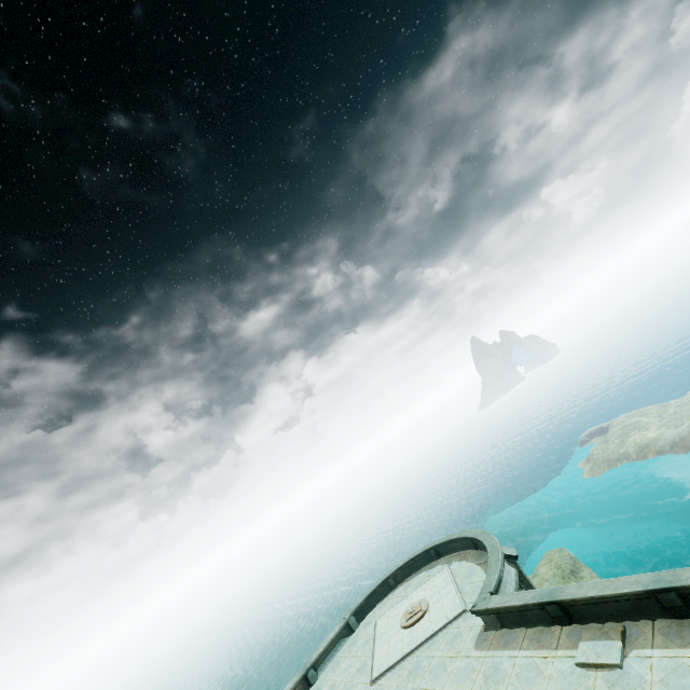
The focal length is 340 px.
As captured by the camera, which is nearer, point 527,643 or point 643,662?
point 643,662

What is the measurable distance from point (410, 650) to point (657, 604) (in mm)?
11079

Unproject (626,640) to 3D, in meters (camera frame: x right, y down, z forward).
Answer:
(8.25, 8.67, 10.10)

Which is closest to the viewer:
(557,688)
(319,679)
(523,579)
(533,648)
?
(557,688)

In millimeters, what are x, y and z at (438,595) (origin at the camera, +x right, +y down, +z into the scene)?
(5191, 13952, 19203)

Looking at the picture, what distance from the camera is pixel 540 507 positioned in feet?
159

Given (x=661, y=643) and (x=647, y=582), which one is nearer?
(x=661, y=643)

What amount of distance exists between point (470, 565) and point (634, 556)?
23.5m

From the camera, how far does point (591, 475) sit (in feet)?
145

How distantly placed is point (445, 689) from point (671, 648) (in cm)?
789

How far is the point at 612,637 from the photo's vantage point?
10312 mm

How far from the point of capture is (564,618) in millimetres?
11914

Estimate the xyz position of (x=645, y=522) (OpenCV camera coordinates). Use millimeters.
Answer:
(29101, 17189, 33438)

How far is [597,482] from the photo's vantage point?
4250 centimetres

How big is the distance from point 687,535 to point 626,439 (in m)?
15.8

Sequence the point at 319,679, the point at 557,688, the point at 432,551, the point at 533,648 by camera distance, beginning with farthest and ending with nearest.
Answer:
1. the point at 432,551
2. the point at 319,679
3. the point at 533,648
4. the point at 557,688

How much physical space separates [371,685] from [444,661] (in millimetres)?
4327

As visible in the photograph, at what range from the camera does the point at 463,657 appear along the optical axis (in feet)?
45.5

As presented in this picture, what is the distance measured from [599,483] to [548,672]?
133 ft

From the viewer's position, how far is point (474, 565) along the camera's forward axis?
19734 millimetres

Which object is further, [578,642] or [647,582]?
[578,642]

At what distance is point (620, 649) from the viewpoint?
32.4 ft

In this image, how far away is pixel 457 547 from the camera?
22.9 m
